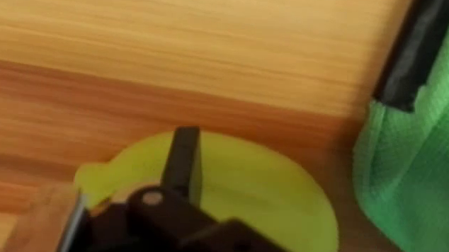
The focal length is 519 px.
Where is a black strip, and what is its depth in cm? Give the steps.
Pixel: (423, 37)
Edges: (400, 28), (441, 45)
Apparent size = √((441 - 400)² + (45 - 28)²) = 44 px
Actual size ≈ 1.5 cm
Distance from the camera = focal length · actual size / apparent size = 519 · 1.5 / 44 = 17.7 cm
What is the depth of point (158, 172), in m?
0.176
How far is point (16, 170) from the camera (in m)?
0.206
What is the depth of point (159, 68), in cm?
19.7
